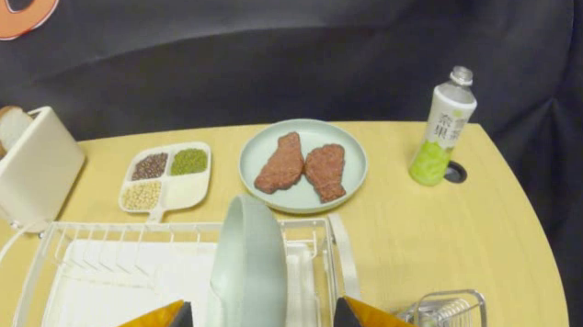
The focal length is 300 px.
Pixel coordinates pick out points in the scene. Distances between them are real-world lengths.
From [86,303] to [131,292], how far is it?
0.08 m

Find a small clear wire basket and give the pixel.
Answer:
[451, 316]

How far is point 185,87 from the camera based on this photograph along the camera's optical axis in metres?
0.61

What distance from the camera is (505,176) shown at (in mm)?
493

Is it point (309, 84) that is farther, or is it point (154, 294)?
point (309, 84)

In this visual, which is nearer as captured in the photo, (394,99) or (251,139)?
(251,139)

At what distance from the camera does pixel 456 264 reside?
349mm

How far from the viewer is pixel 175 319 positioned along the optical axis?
0.11 m

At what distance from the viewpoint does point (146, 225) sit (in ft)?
1.08

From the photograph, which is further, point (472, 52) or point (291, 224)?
point (472, 52)

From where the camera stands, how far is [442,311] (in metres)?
0.26

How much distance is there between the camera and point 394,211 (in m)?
0.43

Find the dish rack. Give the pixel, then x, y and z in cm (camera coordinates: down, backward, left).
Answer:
(55, 256), at (16.5, -34.5, 38.4)

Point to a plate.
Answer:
[246, 302]

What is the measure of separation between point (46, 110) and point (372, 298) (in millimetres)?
643

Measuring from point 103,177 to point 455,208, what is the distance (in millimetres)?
652

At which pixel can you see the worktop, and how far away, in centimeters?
(497, 238), 38.1 centimeters

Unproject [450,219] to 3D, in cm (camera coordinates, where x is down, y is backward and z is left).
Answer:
(9.5, -41.4, -25.4)

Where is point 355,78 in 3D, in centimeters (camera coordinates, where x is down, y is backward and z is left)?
(-22.1, -63.4, -14.5)

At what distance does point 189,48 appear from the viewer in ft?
1.79

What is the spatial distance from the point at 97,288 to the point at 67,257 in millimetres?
95
